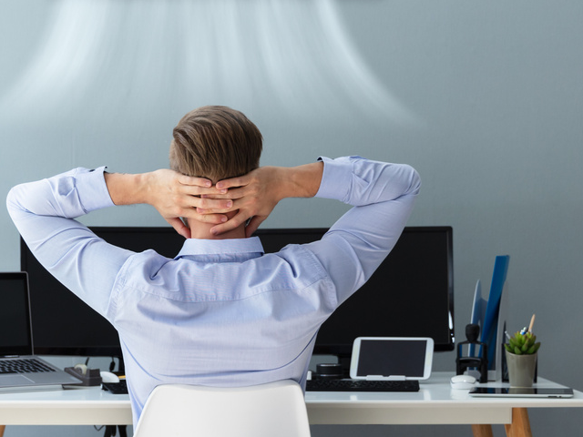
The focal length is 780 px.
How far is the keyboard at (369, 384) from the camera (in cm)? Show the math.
Edge pixels: (305, 384), (419, 384)
Actual size across the line of sight ≈ 27.6 cm
Apparent size = 419 - 305 = 114 px
Depth = focal length * actual size / apparent size = 780 * 27.6 / 114 = 188.8 cm
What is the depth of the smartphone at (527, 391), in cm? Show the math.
Edge pixels: (469, 390), (573, 391)
Actual size across the line of sight ≈ 24.2 cm
Apparent size = sqrt((573 - 469)^2 + (391 - 390)^2) = 104 px
Depth = focal length * actual size / apparent size = 780 * 24.2 / 104 = 181.5 cm
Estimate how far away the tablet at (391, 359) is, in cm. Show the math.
Edge pixels: (351, 359), (432, 359)
Actual size across the line of sight ≈ 21.0 cm
Apparent size = 432 - 351 = 81 px
Depth = focal length * actual size / apparent size = 780 * 21.0 / 81 = 202.2 cm
